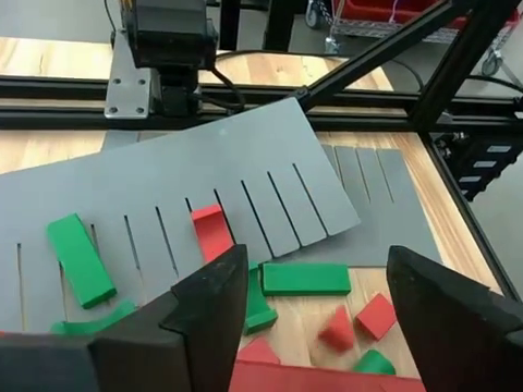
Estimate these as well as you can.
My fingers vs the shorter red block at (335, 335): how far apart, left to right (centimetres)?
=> 3.6 cm to the right
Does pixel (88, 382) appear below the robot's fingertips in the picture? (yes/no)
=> yes
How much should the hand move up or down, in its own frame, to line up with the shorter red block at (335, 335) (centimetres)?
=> 18.1 cm down
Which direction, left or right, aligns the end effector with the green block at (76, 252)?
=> left
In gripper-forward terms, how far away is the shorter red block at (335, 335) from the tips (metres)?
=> approximately 0.175 m
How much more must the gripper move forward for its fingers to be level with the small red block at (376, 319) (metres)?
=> approximately 0.188 m
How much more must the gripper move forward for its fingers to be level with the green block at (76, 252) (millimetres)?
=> approximately 190 mm
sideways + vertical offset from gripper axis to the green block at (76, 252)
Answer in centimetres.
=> 20.4 cm to the left / 10.1 cm down
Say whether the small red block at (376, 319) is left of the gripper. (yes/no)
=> no
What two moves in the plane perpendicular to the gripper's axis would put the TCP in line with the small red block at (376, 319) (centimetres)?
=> 7.7 cm to the right / 17.3 cm down
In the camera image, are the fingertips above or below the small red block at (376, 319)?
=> above
